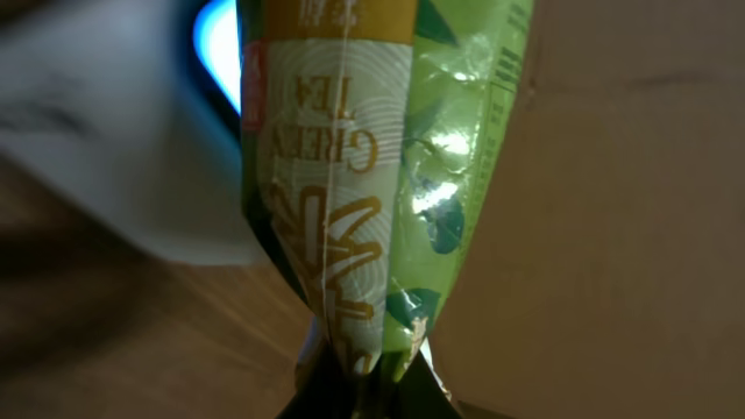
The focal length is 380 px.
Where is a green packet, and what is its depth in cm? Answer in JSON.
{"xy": [381, 77], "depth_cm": 6.2}
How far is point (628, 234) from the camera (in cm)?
28.4
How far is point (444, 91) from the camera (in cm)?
6.6
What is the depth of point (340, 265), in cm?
6.5
